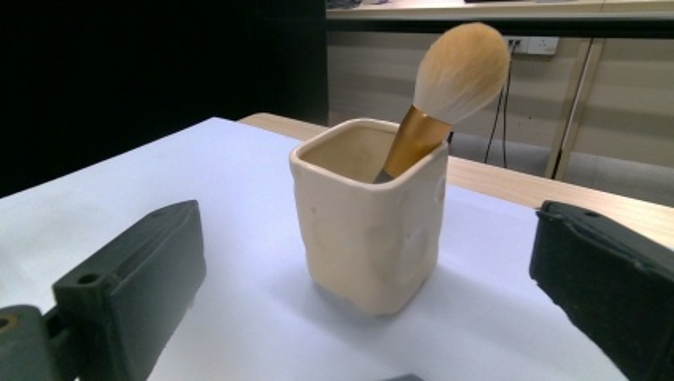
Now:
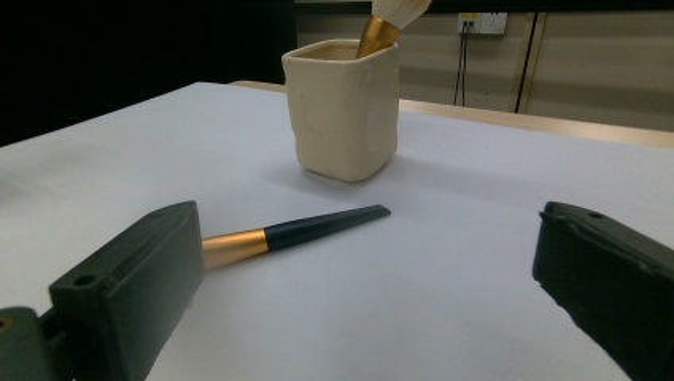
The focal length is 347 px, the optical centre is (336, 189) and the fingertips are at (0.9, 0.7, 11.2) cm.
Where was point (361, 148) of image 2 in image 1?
[390, 283]
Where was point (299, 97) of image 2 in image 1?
[310, 211]
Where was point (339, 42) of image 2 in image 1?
[370, 122]
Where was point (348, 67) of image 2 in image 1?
[376, 194]
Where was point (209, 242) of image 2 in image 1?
out of view
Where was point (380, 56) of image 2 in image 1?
[421, 170]
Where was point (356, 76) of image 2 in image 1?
[387, 205]
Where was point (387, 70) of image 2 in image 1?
[430, 183]
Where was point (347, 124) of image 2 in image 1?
[372, 258]
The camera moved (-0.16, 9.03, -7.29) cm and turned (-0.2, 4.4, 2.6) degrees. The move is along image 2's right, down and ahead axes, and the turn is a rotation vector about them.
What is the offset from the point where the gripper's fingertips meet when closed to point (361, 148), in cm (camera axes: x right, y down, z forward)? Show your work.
In image 1: (390, 283)
Lens distortion: small
Without the rotation = (390, 283) rotated by (0.2, -4.4, -2.6) degrees = (367, 279)
Shift in y = 279 - 148 = 131 px
Pixels from centre = 279 - 189 = 90 px
Depth = (focal length · move down - pixels from centre · move ahead) / shift = (347 · 9.03 - 90 · (-7.29)) / 131 = (3133.41 - (-656.1)) / 131 = 3789.51 / 131 = 28.9 cm
Right of the camera = (x - centre x) · depth / focal length = (361 - 336) · 28.9 / 347 = 2.1 cm
Down from the camera = (y - centre y) · depth / focal length = (148 - 189) · 28.9 / 347 = -3.4 cm
From the fingertips = (right, down, depth) - fingertips = (2.1, -3.4, 28.9) - (0.9, 0.7, 11.2) = (1.2, -4.1, 17.7) cm
If I closed now, would that point be between the fingertips? no
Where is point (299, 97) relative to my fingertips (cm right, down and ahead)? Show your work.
In image 1: (310, 211)
Lens distortion: small
Without the rotation = (310, 211) rotated by (0.2, -4.4, -2.6) degrees = (284, 212)
Shift in y = 212 - 97 = 115 px
Pixels from centre = 212 - 189 = 23 px
Depth = (focal length · move down - pixels from centre · move ahead) / shift = (347 · 9.03 - 23 · (-7.29)) / 115 = (3133.41 - (-167.67)) / 115 = 3301.08 / 115 = 28.7 cm
Right of the camera = (x - centre x) · depth / focal length = (299 - 336) · 28.7 / 347 = -3.1 cm
Down from the camera = (y - centre y) · depth / focal length = (97 - 189) · 28.7 / 347 = -7.6 cm
From the fingertips = (right, down, depth) - fingertips = (-3.1, -7.6, 28.7) - (0.9, 0.7, 11.2) = (-4.0, -8.3, 17.5) cm
If I closed now, would that point be between the fingertips? no
